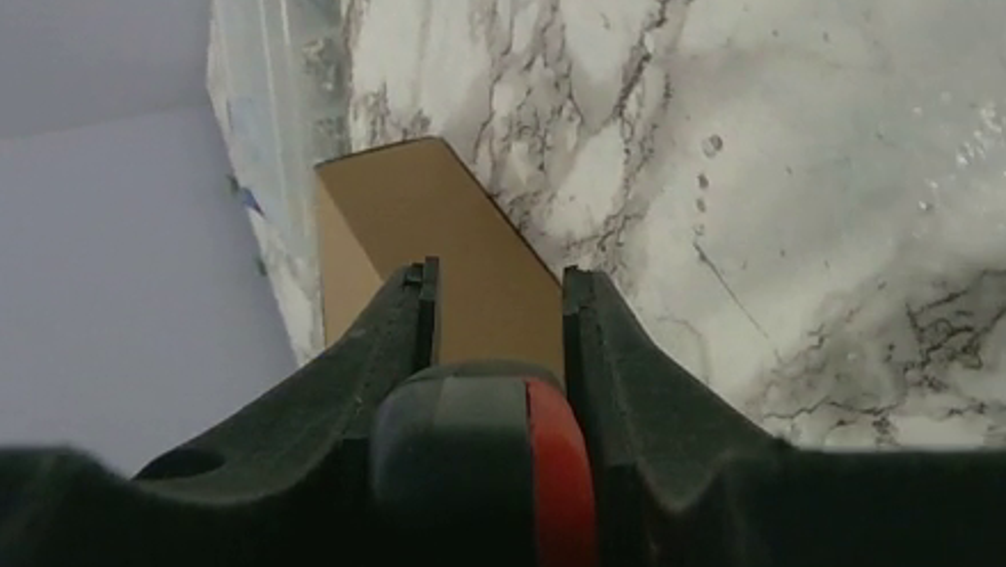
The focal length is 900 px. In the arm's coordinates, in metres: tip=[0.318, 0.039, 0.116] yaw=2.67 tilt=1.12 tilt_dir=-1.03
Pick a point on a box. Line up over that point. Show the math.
Box: at (412, 238)
Going straight down, the gripper lands at: (924, 168)
Gap right in the picture ≈ -0.201 m
Gap up in the picture ≈ -0.087 m
Picture right, in the arm's axes = (cos(yaw), sin(yaw)) = (cos(2.67), sin(2.67)) = (-0.891, 0.454)
Picture up, in the arm's axes = (-sin(yaw), cos(yaw)) = (-0.454, -0.891)
Move = gap right × picture right + gap up × picture up = -0.201 × (-0.891, 0.454) + (-0.087) × (-0.454, -0.891) = (0.219, -0.014) m
New position = tip + move = (0.318, 0.039) + (0.219, -0.014) = (0.537, 0.025) m
Length of the move = √(0.219² + (-0.014)²) = 0.219 m
Lined up already (within 0.02 m)? 0.219 ≥ 0.02, so no
